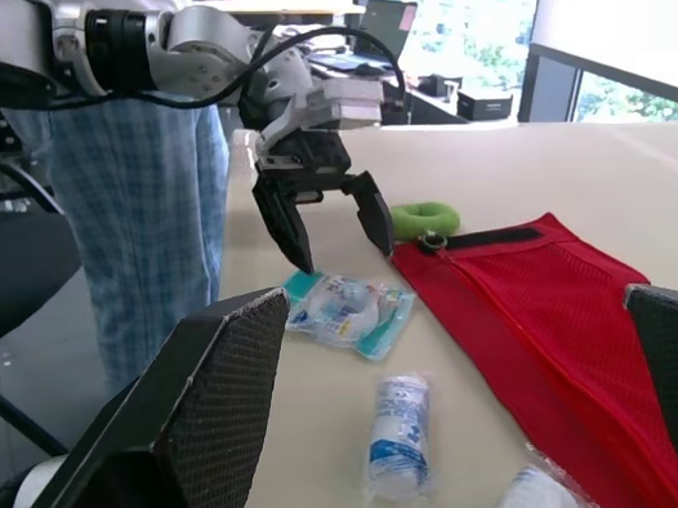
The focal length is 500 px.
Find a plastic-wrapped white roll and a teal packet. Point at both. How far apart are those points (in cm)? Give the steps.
Plastic-wrapped white roll: pixel (398, 445), depth ≈ 24.0 cm
Teal packet: pixel (344, 312), depth ≈ 36.6 cm
Difference across the image ≈ 6.9 cm
Depth difference = 36.6 − 24.0 = 12.6 cm
Total distance = √(difference across the image² + depth difference²) = √(6.9² + 12.6²) = 14.4 cm
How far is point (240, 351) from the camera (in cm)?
7.7
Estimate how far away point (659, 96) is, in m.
1.092
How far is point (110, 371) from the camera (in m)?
0.928
